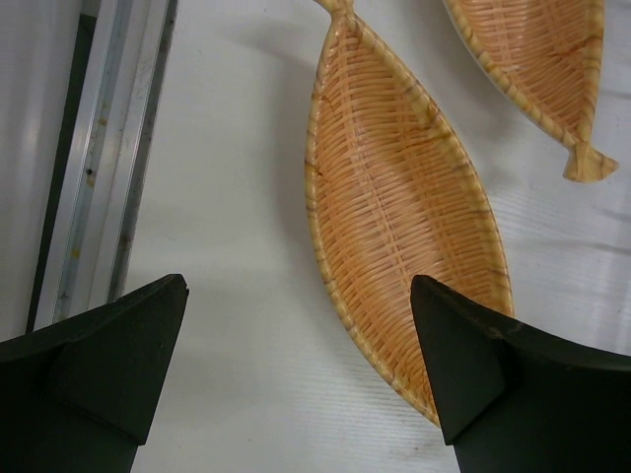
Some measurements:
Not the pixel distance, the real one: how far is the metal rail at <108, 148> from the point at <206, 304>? roughly 122mm
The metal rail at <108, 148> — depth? 249mm, roughly.
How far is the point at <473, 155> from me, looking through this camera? The depth is 254mm.
